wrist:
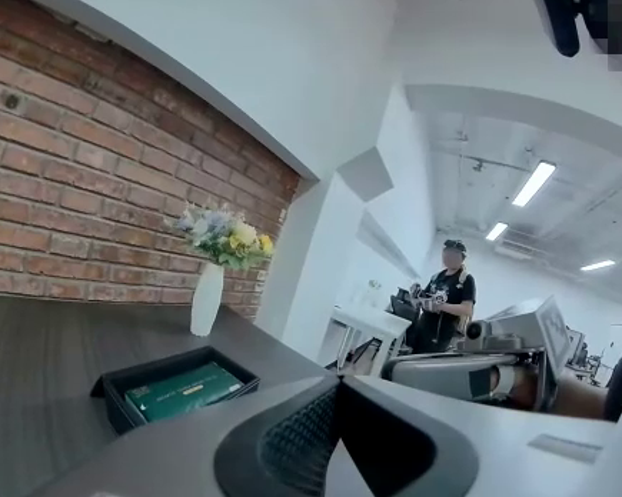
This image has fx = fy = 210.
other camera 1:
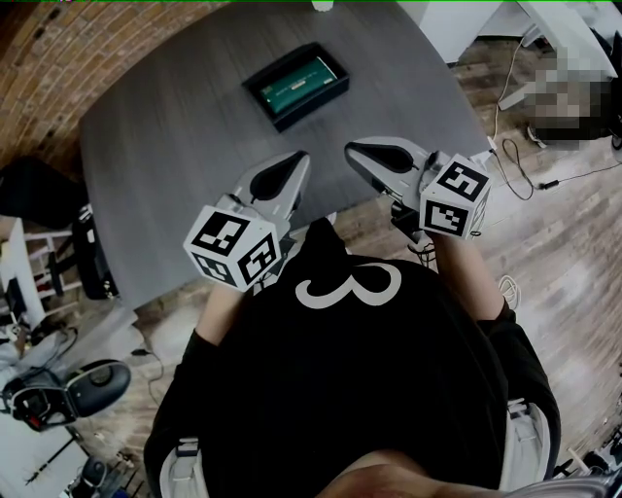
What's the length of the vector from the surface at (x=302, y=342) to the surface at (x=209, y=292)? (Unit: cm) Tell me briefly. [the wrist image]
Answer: Somewhere around 67.9 cm.
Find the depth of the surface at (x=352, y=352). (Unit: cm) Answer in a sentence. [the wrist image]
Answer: I'd estimate 235.6 cm.
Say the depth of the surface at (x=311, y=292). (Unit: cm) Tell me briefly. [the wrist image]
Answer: 101.0 cm, roughly.
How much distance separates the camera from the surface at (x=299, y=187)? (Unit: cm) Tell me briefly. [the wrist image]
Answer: About 99.6 cm.
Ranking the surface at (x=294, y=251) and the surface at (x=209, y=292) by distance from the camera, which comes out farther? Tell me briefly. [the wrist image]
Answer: The surface at (x=294, y=251), by depth.
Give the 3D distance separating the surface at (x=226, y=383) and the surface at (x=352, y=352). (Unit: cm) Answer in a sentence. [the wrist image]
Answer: They're about 240.2 cm apart.
